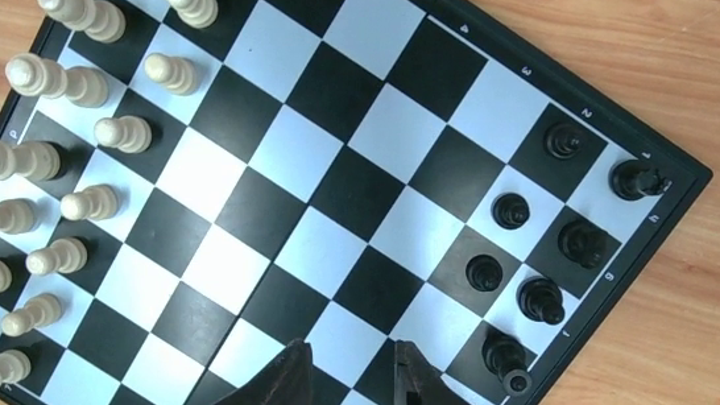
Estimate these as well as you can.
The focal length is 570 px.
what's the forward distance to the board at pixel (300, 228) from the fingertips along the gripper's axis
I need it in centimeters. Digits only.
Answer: 10.3
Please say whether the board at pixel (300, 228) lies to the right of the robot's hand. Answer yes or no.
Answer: No
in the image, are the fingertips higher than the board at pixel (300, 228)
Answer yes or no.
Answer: No
